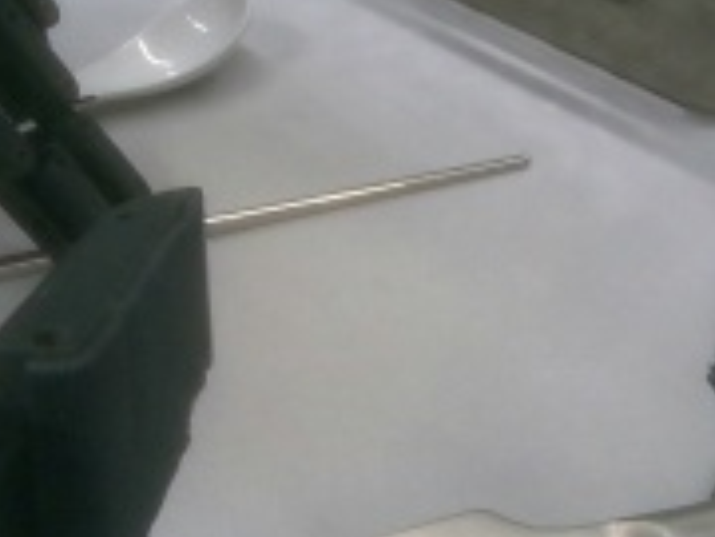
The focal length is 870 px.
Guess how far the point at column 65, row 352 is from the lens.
7.0 centimetres.
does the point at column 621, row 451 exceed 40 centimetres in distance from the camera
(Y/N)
N.
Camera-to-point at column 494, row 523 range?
17.4 centimetres.
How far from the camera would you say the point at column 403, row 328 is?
23.2 centimetres.
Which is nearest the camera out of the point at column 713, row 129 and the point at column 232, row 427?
The point at column 232, row 427.
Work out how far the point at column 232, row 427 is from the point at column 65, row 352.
15.3 centimetres.
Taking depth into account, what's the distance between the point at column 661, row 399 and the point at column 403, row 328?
6.7 centimetres.
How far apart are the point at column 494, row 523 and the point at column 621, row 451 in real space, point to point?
4.5 centimetres.
